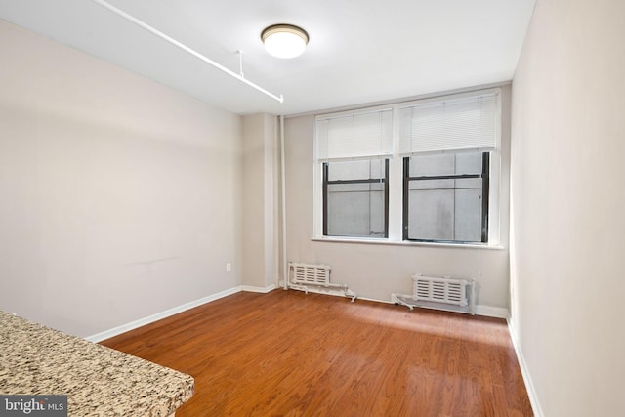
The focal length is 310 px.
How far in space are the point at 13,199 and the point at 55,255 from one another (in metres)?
0.58

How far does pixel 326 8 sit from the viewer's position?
2.36 meters

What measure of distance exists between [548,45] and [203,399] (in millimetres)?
3285

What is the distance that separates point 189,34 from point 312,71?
130 centimetres

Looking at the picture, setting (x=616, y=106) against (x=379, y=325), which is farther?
(x=379, y=325)

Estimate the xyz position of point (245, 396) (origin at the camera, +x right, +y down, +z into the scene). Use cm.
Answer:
(-49, 138, 227)

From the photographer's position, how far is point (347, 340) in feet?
10.6

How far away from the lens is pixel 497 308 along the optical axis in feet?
12.7

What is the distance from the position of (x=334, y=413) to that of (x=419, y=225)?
9.96ft

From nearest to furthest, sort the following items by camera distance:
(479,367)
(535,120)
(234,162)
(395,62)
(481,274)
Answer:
(535,120) < (479,367) < (395,62) < (481,274) < (234,162)

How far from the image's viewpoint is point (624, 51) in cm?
94

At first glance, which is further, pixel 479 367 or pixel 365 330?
pixel 365 330

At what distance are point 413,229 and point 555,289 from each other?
2.86 m

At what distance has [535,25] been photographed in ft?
7.49

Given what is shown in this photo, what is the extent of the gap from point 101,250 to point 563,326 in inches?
150

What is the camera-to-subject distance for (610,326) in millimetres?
1019

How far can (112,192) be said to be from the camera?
10.8 feet

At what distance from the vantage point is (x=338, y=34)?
106 inches

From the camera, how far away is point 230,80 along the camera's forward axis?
12.0ft

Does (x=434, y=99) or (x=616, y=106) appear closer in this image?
(x=616, y=106)

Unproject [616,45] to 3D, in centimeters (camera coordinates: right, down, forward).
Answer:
(99, -53, 100)

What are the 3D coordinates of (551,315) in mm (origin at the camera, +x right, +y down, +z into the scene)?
(1348, 607, 1740)

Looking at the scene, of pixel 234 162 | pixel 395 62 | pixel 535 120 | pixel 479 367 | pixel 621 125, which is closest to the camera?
pixel 621 125
